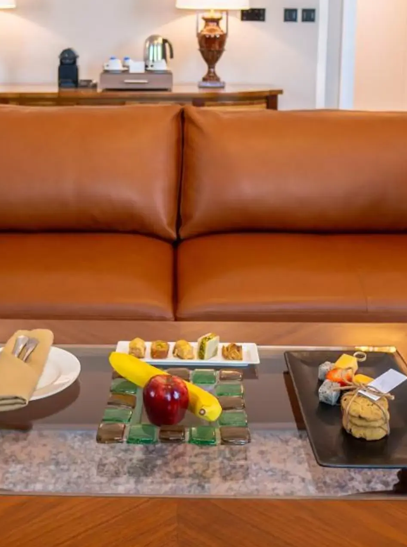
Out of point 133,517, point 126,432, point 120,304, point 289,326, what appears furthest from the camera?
point 120,304

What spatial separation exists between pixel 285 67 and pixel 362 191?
2932 mm

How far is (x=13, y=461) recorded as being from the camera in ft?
4.87

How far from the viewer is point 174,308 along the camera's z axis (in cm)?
264

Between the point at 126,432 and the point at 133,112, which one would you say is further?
the point at 133,112

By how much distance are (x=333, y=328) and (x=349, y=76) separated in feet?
13.3

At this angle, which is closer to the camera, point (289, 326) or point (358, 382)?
point (358, 382)

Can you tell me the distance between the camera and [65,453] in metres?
1.51

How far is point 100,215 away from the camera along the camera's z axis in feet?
10.2

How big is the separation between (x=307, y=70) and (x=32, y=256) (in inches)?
137

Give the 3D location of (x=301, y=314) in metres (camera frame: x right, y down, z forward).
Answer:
(0.25, 0.11, 2.60)

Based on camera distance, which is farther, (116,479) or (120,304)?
(120,304)

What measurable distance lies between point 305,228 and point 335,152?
0.26 meters

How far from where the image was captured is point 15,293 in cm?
259

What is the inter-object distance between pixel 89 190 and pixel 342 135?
0.82 meters

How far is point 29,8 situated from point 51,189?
2.99 metres

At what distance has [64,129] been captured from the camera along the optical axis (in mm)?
3164

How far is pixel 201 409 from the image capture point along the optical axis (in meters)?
1.62

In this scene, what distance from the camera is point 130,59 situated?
549 cm

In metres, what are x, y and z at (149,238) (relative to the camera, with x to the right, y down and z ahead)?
(-0.17, -0.11, 3.12)

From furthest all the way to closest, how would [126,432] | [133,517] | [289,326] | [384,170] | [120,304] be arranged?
[384,170]
[120,304]
[289,326]
[126,432]
[133,517]

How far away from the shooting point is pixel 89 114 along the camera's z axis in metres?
3.23

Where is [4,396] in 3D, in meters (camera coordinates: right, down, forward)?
(-0.33, 0.21, 1.65)
